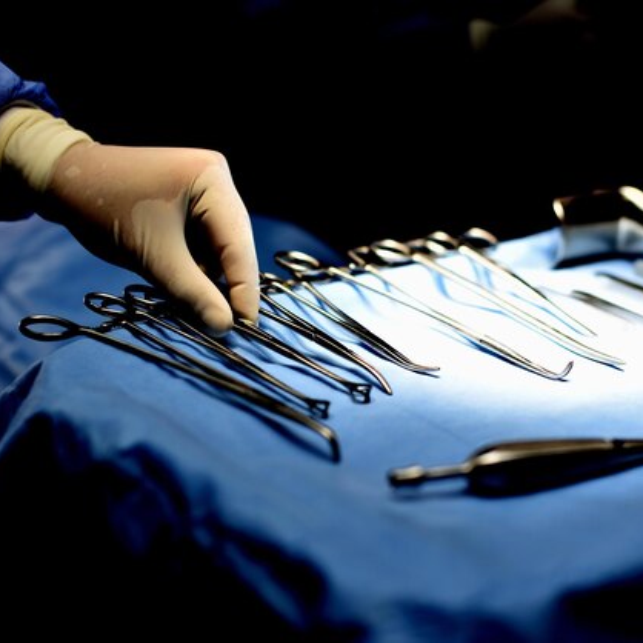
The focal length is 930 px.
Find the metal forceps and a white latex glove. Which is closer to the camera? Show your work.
Metal forceps: at (197, 373), depth ≈ 50.6 cm
White latex glove: at (143, 209), depth ≈ 65.0 cm
Comparison: 50.6 < 65.0
Closer: metal forceps
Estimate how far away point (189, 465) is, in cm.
43.0
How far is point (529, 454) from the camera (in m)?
0.427
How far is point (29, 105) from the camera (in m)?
0.754
